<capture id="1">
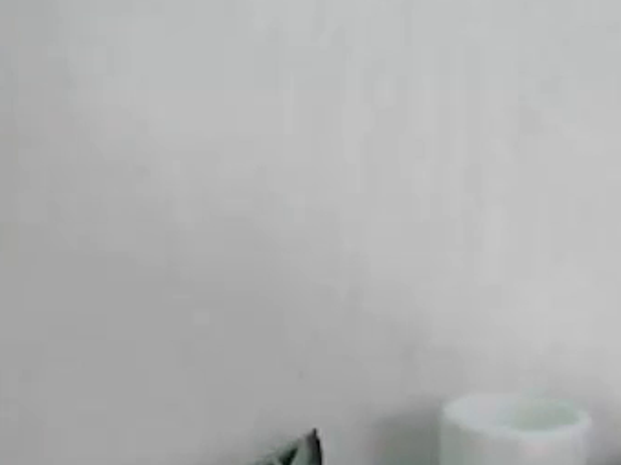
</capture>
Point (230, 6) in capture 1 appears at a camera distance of 5.1 inches.
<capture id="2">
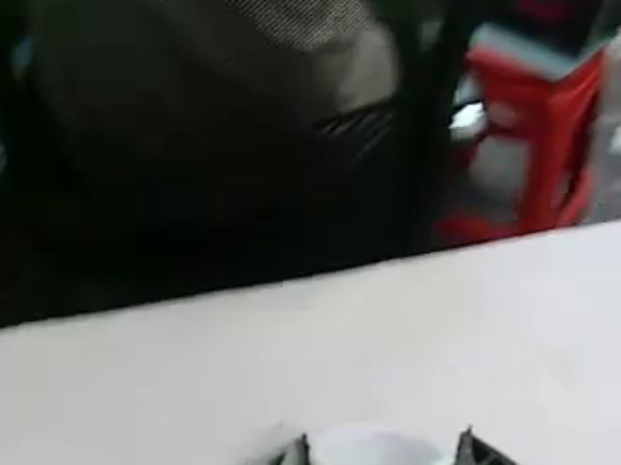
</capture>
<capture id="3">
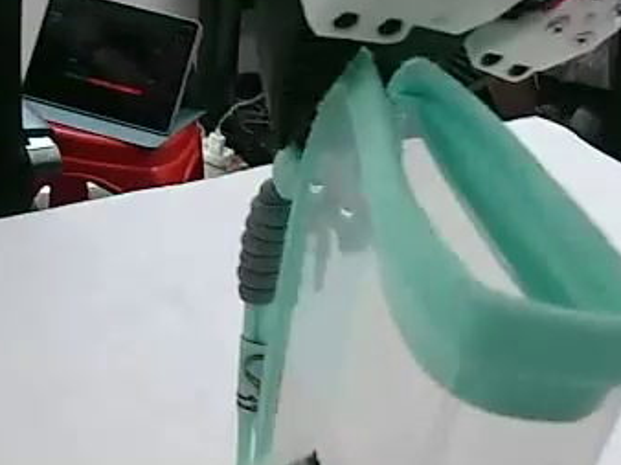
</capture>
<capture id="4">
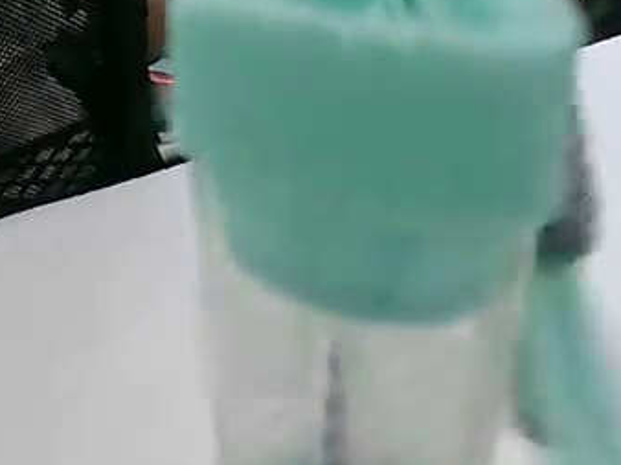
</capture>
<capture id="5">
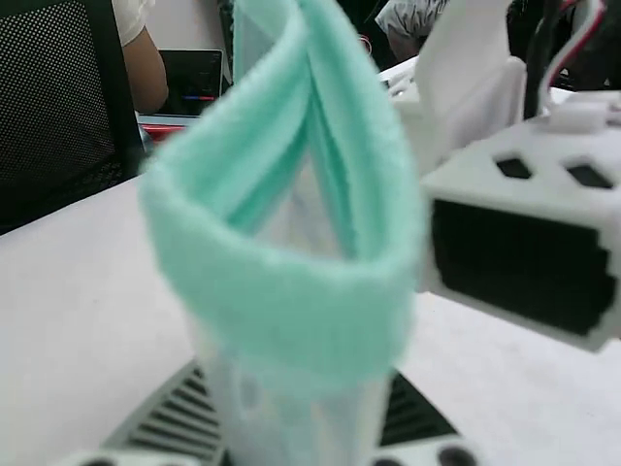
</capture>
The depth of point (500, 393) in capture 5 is 9.6 inches.
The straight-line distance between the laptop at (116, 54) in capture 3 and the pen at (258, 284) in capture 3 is 48.3 inches.
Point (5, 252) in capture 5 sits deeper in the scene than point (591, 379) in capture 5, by 4.2 inches.
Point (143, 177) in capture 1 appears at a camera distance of 5.3 inches.
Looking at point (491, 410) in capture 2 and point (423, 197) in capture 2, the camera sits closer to point (491, 410) in capture 2.
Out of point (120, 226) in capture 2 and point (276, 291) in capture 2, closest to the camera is point (276, 291) in capture 2.
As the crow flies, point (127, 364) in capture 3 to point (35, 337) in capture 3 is 2.0 inches.
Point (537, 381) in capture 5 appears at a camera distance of 9.8 inches.
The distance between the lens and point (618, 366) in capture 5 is 9.9 inches.
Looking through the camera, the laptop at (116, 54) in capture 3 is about 54.7 inches away.
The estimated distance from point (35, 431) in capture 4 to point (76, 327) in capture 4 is 2.3 inches.
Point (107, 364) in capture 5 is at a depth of 10.5 inches.
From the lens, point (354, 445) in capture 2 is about 4.9 inches away.
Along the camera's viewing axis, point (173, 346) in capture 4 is 13.7 inches out.
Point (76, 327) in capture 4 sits 14.3 inches from the camera.
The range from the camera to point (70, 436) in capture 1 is 5.6 inches.
